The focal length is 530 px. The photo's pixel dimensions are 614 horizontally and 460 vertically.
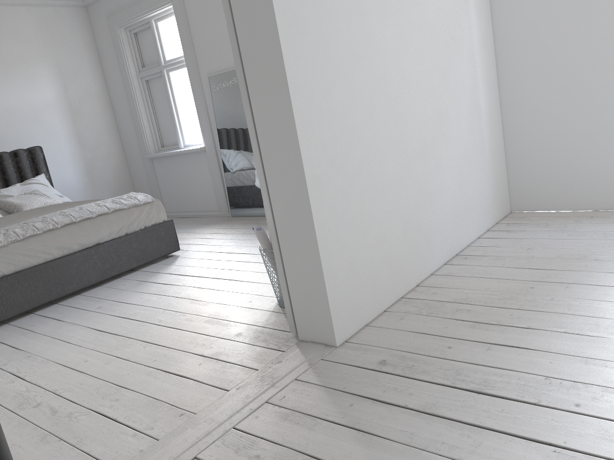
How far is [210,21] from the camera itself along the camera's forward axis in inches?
213

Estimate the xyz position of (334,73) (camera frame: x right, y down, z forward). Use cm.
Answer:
(12, -68, 235)

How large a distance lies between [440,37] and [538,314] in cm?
172

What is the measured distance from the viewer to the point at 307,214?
225 cm

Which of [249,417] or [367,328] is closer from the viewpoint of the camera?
[249,417]

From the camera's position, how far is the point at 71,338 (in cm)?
312

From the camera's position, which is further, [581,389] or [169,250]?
[169,250]

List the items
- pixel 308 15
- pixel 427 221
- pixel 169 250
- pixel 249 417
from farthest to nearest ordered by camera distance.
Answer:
pixel 169 250
pixel 427 221
pixel 308 15
pixel 249 417

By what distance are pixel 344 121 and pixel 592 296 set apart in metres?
1.37

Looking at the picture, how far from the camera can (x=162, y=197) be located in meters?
6.81

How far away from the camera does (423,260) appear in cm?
298

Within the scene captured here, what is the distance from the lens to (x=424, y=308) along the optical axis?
2.61 m

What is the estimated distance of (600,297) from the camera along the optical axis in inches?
93.3

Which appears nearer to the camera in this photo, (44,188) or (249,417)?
(249,417)

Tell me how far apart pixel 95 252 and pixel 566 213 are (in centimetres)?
347

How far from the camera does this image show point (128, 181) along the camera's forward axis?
7111mm

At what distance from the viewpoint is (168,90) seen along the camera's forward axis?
20.5 ft

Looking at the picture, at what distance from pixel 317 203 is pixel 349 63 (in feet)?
2.25

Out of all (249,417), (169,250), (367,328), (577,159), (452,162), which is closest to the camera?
(249,417)

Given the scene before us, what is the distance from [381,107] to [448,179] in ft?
2.67

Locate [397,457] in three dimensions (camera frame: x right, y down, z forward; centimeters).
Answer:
(27, 69, 159)

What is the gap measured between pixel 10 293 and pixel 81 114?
11.9 ft

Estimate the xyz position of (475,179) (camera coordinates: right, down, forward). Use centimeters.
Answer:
(112, -32, 353)
